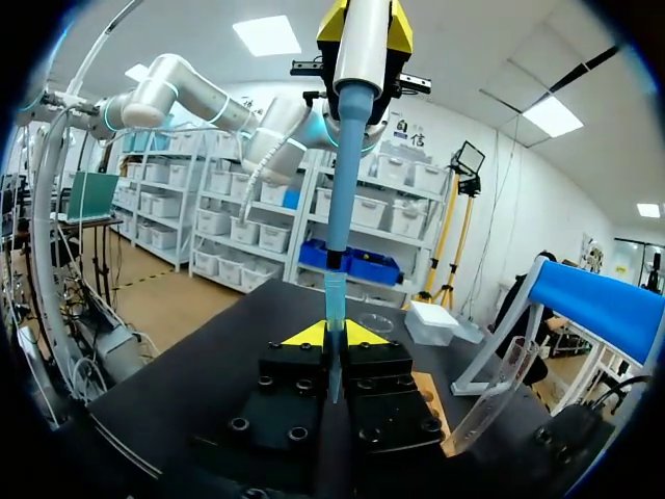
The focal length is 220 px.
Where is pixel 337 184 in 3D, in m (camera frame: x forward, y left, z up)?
(0.096, 0.000, 0.027)

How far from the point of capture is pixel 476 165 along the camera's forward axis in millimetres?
1478

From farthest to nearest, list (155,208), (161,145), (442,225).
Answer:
(161,145) > (155,208) > (442,225)

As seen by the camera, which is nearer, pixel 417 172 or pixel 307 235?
pixel 417 172

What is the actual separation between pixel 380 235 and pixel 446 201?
0.638 meters

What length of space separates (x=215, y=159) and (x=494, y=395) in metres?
2.844

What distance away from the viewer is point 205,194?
6.369 feet

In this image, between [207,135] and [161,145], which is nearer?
[207,135]

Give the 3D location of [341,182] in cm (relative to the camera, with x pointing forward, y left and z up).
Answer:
(9.5, -0.2, 2.7)

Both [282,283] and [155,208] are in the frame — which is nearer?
[282,283]

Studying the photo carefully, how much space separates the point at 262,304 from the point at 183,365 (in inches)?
11.21

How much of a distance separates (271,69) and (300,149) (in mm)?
2690

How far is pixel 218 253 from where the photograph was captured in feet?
7.003

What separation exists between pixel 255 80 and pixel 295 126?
308.0cm

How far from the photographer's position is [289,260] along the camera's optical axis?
6.232ft

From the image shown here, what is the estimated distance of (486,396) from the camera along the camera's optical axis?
84 millimetres

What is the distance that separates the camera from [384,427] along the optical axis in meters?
0.047

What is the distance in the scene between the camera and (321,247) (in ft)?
6.827

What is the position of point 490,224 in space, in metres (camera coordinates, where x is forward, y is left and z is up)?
(2.124, -1.820, 0.233)

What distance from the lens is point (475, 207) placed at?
7.031ft

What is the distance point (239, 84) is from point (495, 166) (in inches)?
141.62

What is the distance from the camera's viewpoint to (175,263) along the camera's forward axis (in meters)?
2.044

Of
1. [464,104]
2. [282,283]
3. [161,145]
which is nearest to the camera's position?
[282,283]
